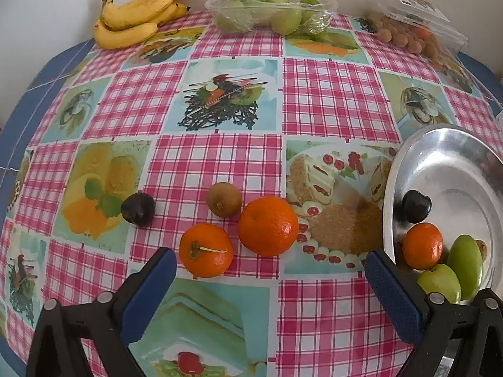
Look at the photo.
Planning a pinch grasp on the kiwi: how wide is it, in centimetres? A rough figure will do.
About 3 cm
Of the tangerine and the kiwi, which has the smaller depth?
The tangerine
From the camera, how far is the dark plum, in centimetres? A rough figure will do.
About 15 cm
